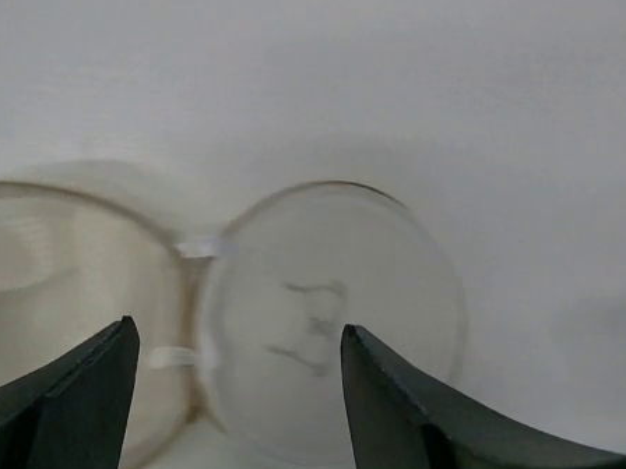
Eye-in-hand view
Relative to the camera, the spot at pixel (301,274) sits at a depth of 32 centimeters.
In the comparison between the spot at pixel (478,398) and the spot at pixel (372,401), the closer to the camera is the spot at pixel (372,401).
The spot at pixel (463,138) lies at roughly 35 centimeters from the camera.
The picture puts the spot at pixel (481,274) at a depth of 34 centimeters.
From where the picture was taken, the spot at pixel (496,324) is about 34 centimeters away.
